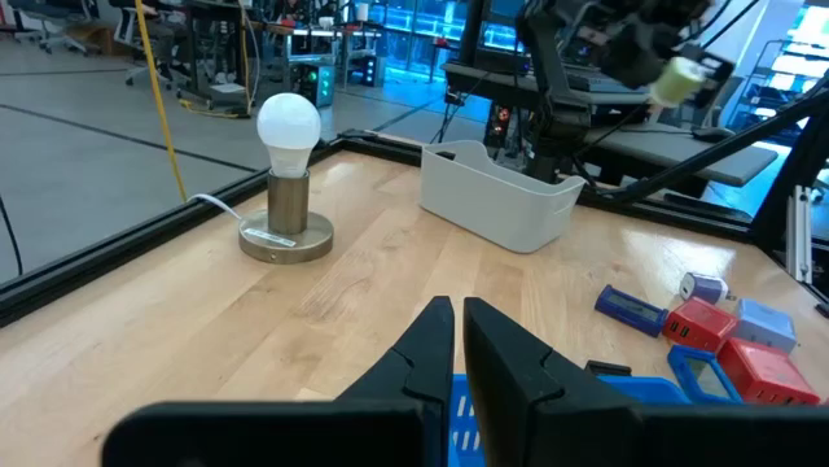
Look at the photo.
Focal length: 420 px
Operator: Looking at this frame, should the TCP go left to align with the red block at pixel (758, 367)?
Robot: no
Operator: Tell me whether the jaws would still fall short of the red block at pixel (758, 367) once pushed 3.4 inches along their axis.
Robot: yes
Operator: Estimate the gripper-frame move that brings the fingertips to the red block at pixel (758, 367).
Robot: right by 10.4 inches, down by 6.2 inches, forward by 7.2 inches
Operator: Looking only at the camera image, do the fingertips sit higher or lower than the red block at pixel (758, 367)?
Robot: higher
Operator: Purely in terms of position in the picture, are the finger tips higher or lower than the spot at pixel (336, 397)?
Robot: higher
